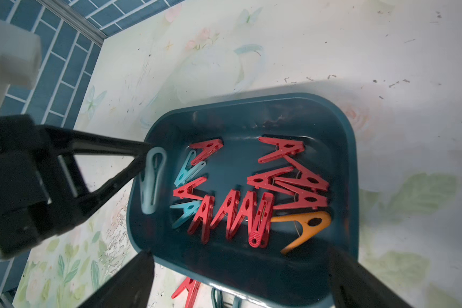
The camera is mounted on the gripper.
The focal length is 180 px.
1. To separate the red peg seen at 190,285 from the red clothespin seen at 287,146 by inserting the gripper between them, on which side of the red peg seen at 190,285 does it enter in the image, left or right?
right
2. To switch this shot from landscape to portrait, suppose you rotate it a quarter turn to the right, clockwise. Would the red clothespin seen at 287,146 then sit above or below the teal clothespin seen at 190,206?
below
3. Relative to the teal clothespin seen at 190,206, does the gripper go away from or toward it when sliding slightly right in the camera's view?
away from
